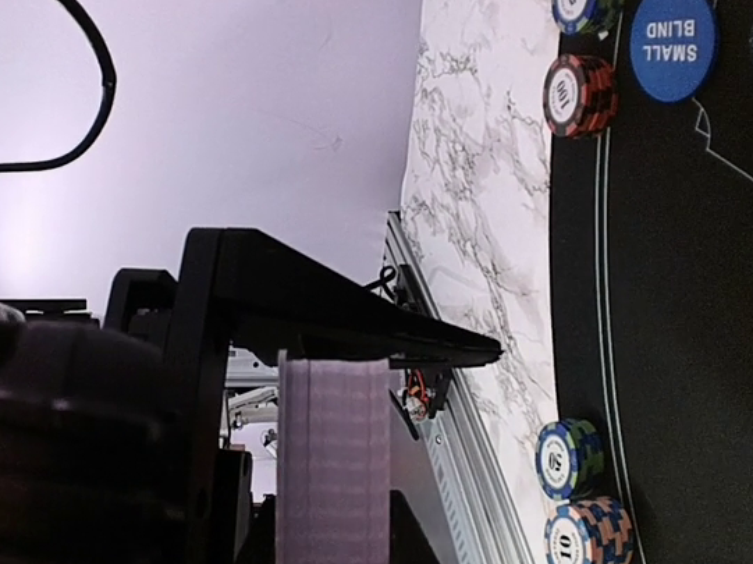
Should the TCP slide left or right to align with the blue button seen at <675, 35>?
Right!

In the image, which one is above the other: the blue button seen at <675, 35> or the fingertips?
The blue button seen at <675, 35>.

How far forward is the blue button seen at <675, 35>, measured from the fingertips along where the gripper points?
9.3 cm forward.

